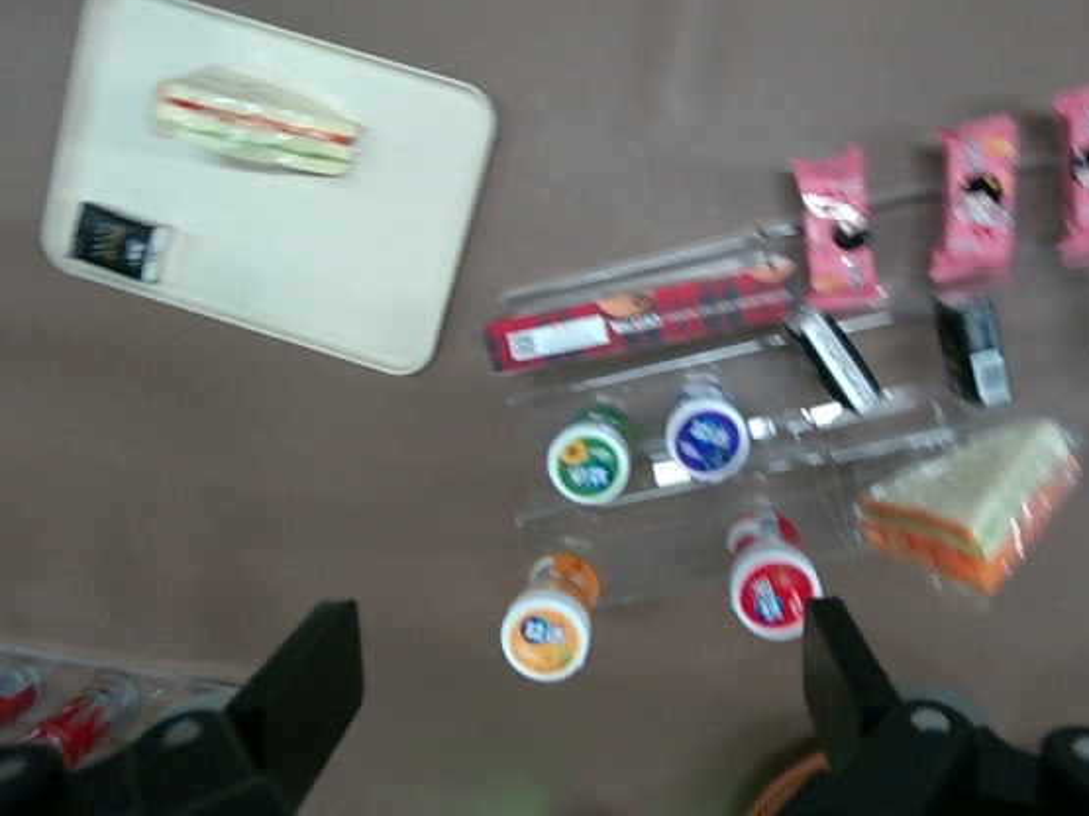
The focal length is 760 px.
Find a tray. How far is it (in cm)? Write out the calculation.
Position in the image: (338, 267)
Opposite edges: (63, 119), (463, 239)
Size in the image = sqrt((463 - 63)^2 + (239 - 119)^2) = 418 px
Real size ≈ 38.9 cm
Distance = focal length * real size / size in the image = 760 * 38.9 / 418 = 70.7 cm
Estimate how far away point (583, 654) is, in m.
0.468
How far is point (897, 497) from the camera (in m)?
0.484
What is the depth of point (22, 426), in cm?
72.3
